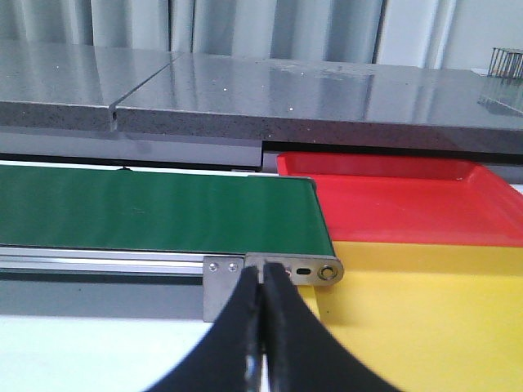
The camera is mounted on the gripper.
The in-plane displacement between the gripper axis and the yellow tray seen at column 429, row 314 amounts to 14.9 cm to the right and 16.6 cm down.
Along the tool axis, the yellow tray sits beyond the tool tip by 20.6 cm.
